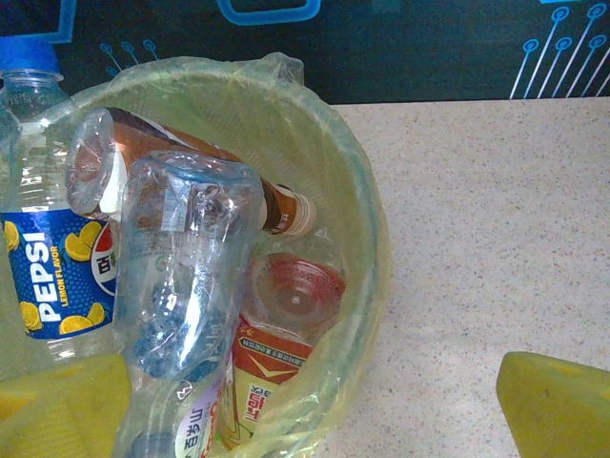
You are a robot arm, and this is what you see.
Query: Can you estimate how far the red-labelled pack near (273, 363) is from the blue-capped Pepsi bottle near (57, 277)? A rough figure will do. Spell it out.
Result: One hundred thirty-seven millimetres
Query: How far is it from point (430, 425) over to the brown-labelled bottle near (143, 139)? A rough figure will do. Spell it out.
Result: Three hundred sixty-five millimetres
Query: Camera-to-brown-labelled bottle near (143, 139) range? A rough figure will do. Spell it out.
Result: One hundred seventy-one millimetres
Query: For point (411, 336) and the blue-capped Pepsi bottle near (57, 277), whose distance to the camera is larger?
Result: Point (411, 336)
Query: Could you estimate how far the red-labelled pack near (273, 363) is from the camera? A rough figure will do. Spell it out.
Result: One hundred ninety-one millimetres
